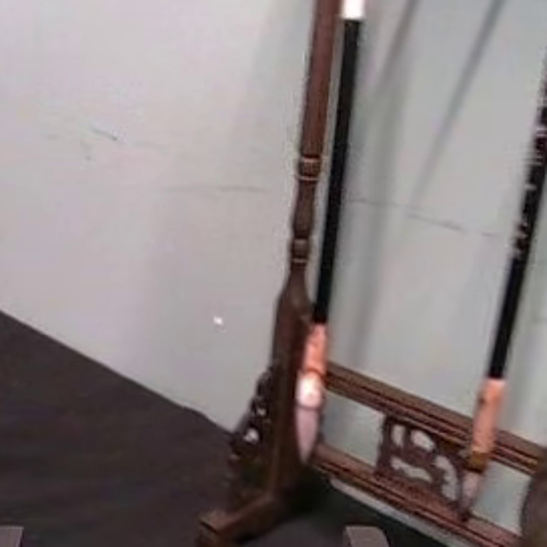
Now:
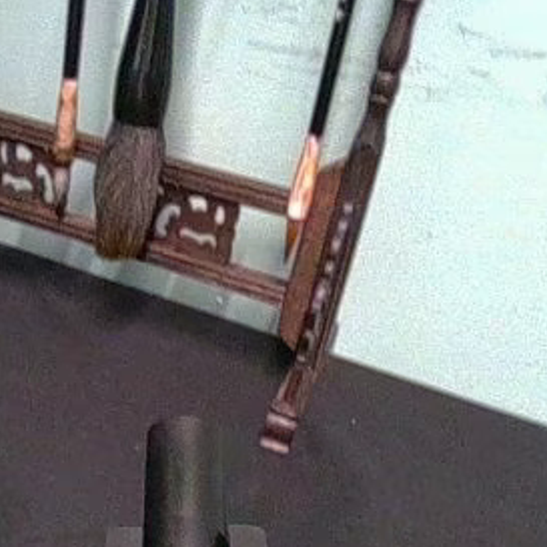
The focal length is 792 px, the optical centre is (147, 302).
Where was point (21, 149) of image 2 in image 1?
[419, 435]
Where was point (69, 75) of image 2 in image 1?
[495, 374]
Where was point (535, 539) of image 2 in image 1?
out of view
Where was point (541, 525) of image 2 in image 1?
out of view
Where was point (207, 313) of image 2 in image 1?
out of view
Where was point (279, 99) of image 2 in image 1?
out of view
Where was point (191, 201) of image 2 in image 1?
out of view
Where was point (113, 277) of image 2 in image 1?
out of view
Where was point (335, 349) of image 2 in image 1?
out of view
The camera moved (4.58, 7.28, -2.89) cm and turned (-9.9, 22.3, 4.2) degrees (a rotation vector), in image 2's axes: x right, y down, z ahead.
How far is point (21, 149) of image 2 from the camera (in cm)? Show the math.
In image 1: (419, 435)
Lens distortion: small
With the camera's turn undone = (419, 435) rotated by (9.9, -22.3, -4.2) degrees = (102, 284)
Shift in y = 284 - 149 = 135 px
Pixels from centre = 284 - 302 = -18 px
Depth = (focal length × move down - pixels from centre × move ahead) / shift = (792 × 7.28 - (-18) × (-2.89)) / 135 = (5765.76 - 52.02) / 135 = 5713.74 / 135 = 42.3 cm
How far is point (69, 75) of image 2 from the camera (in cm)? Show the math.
In image 1: (495, 374)
Lens distortion: small
With the camera's turn undone = (495, 374) rotated by (9.9, -22.3, -4.2) degrees = (166, 222)
Shift in y = 222 - 75 = 147 px
Pixels from centre = 222 - 302 = -80 px
Depth = (focal length × move down - pixels from centre × move ahead) / shift = (792 × 7.28 - (-80) × (-2.89)) / 147 = (5765.76 - 231.2) / 147 = 5534.56 / 147 = 37.7 cm
